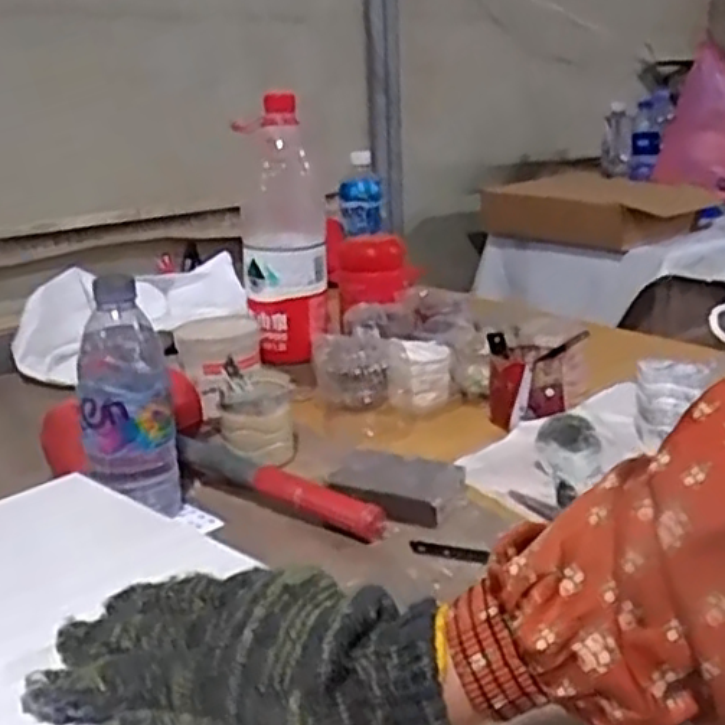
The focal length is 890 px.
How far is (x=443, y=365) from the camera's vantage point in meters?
0.895

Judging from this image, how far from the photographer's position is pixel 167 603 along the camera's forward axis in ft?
1.256

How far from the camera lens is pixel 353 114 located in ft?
6.300

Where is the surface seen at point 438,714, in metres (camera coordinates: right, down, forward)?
(0.028, 0.127, 0.324)

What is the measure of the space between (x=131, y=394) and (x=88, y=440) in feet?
0.158

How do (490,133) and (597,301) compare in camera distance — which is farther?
(490,133)

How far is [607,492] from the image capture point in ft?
1.111

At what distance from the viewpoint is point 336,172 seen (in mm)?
1997

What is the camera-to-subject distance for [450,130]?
73.71 inches

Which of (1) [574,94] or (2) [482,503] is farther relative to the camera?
(1) [574,94]

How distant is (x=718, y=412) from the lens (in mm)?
330

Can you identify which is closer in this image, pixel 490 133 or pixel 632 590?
pixel 632 590

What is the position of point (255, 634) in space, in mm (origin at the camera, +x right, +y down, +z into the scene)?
(-40, 102, 339)

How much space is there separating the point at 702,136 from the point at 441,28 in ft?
1.790

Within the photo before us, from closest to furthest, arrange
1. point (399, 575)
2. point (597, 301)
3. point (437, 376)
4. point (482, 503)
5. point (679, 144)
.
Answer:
point (399, 575)
point (482, 503)
point (437, 376)
point (597, 301)
point (679, 144)

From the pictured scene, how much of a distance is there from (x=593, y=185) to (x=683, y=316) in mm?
445

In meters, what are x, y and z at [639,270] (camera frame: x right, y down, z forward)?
(0.471, -0.157, 1.504)

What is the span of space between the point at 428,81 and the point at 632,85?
673 millimetres

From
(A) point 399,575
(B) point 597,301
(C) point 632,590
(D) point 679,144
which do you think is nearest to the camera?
(C) point 632,590

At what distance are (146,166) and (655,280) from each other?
0.896 metres

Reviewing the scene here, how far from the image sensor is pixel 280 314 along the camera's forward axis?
915 mm

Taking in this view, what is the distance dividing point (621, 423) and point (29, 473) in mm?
567

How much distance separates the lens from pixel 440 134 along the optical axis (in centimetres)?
185.9
